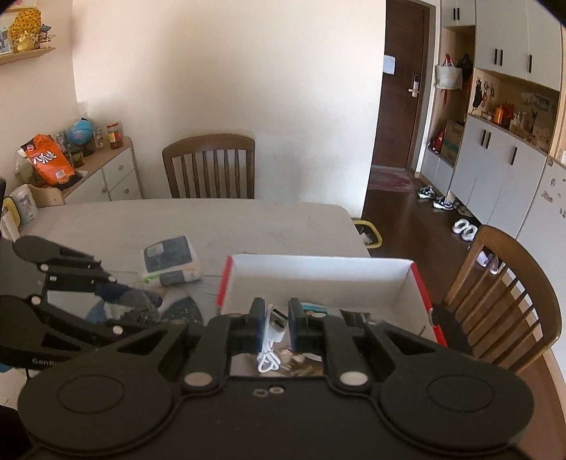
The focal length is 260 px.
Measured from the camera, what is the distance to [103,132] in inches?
45.14

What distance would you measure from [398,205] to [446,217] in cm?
50.9

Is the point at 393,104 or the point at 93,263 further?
the point at 393,104

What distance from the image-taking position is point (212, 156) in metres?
1.256

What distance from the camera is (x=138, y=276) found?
0.485 meters

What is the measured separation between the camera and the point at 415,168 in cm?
275.5

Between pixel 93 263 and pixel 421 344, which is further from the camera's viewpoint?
pixel 93 263

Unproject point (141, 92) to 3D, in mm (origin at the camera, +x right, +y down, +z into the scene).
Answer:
(-685, -758, 1052)

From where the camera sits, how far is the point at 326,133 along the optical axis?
121.4 cm

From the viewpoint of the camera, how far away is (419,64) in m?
2.128

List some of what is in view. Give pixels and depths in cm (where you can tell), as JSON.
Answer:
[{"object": "dining table", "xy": [219, 219], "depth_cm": 64.6}, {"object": "coiled white USB cable", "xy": [271, 340]}, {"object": "blue-and-white tissue pack", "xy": [172, 260], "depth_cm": 46.5}]

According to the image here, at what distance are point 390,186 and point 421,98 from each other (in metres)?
1.170

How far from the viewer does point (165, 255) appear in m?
0.465

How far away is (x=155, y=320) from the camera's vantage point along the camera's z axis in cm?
18.4

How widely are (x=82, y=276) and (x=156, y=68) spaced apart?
127.0 centimetres

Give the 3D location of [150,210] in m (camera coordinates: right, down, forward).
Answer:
(-0.360, -0.088, 0.687)

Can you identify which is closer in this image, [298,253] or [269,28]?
[298,253]

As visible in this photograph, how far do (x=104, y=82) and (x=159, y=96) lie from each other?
36.8cm
